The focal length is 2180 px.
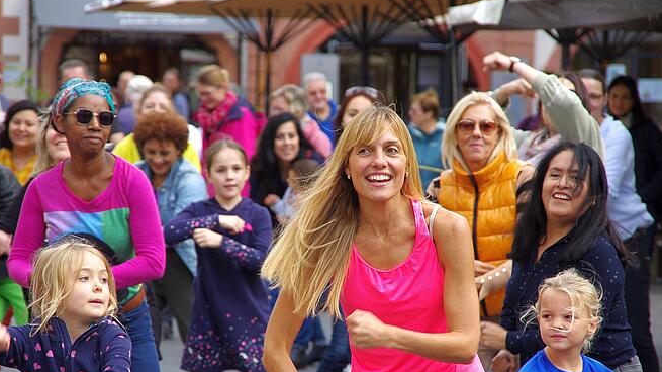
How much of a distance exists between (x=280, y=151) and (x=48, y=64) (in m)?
28.1

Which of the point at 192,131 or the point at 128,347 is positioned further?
the point at 192,131

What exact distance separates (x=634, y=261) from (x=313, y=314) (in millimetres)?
2465

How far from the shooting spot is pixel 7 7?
43416mm

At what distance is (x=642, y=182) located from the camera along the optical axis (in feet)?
49.4

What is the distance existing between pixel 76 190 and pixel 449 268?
271cm

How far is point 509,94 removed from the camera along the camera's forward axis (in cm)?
1134

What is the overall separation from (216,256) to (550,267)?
3771 millimetres

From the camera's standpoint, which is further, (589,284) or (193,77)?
(193,77)

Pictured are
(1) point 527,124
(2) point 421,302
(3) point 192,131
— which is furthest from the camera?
(1) point 527,124

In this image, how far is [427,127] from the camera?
17295 mm

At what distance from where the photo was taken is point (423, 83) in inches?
1932

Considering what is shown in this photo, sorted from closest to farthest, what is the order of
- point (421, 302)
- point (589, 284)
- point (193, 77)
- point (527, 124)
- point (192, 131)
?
point (421, 302), point (589, 284), point (192, 131), point (527, 124), point (193, 77)

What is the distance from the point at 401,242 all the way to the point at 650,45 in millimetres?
41493

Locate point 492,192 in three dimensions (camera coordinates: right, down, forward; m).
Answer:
(0.72, 0.03, 9.69)

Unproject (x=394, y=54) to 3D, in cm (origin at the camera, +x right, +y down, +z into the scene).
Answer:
(143, -295, 4888)

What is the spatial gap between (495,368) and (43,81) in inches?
1366

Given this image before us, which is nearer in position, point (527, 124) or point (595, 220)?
point (595, 220)

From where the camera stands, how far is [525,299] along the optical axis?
844 centimetres

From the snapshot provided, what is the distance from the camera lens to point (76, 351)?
737 cm

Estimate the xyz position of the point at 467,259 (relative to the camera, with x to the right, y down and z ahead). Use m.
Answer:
(0.40, 0.21, 6.34)

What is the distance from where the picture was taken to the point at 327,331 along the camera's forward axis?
1878 centimetres

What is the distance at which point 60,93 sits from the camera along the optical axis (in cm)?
881
